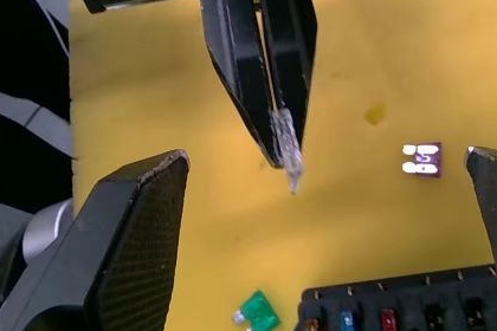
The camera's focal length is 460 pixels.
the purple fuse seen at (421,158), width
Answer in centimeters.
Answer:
1.6
